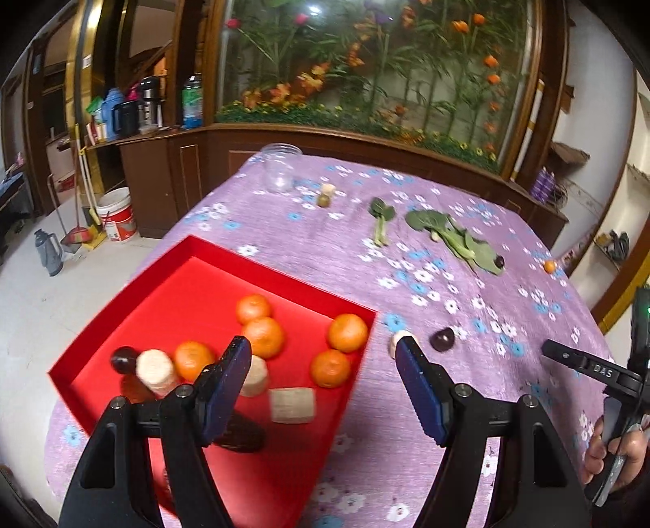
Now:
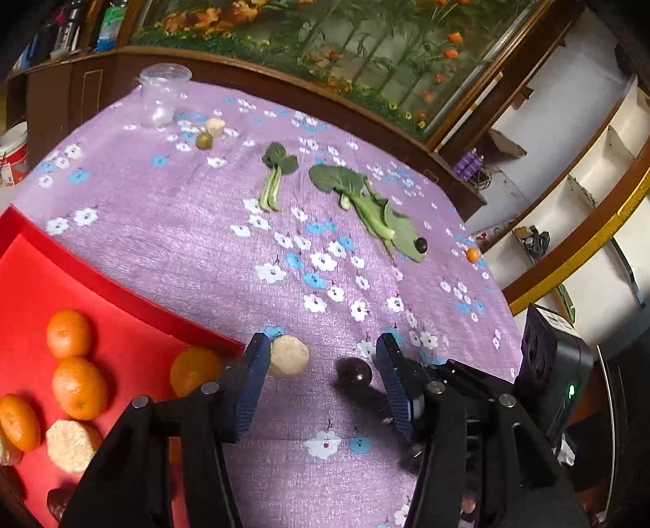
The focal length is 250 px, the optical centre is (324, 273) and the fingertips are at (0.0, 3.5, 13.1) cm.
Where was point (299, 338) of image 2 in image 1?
[410, 322]
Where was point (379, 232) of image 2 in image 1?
[463, 254]
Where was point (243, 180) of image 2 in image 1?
[358, 227]
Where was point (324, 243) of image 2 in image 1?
[423, 264]
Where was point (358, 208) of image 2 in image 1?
[445, 239]
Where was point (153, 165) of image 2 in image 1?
[290, 219]
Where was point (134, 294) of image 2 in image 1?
[307, 284]
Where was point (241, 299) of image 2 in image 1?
[370, 297]
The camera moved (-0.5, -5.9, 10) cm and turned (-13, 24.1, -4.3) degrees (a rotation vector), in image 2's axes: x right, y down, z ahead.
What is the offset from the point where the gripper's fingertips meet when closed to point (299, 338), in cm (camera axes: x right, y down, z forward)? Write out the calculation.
Same point in image 1: (410, 322)
Lens distortion: small
Without the rotation = (410, 322) rotated by (13, -24.1, 4.3) degrees = (299, 265)
Disparity in y = 265 − 338 = -73 px
Pixels from centre = 265 − 273 = -8 px
Depth = (focal length × move down − pixels from centre × move ahead) ÷ disparity = (250 × (-5.9) − (-8) × 10) ÷ (-73) = (-1475 − (-80)) ÷ (-73) = -1395 ÷ (-73) = 19.1 cm
Right of the camera = (x − centre x) × depth ÷ focal length = (299 − 324) × 19.1 ÷ 250 = -1.9 cm
Down from the camera = (y − centre y) × depth ÷ focal length = (338 − 273) × 19.1 ÷ 250 = 5.0 cm
From the fingertips = (right, down, depth) − fingertips = (-1.9, 5.0, 19.1) − (0.0, 3.5, 13.1) = (-1.9, 1.5, 6.0) cm
Between the fingers? no
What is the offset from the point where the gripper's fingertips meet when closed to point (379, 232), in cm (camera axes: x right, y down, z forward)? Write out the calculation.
Same point in image 1: (463, 254)
Lens distortion: too large to triangulate
Depth by eye ≈ 32.9 cm
Right of the camera ≈ 7.5 cm
Down from the camera ≈ -5.5 cm
From the fingertips = (right, down, depth) − fingertips = (7.5, -5.5, 32.9) − (0.0, 3.5, 13.1) = (7.5, -9.0, 19.8) cm
Between the fingers? no
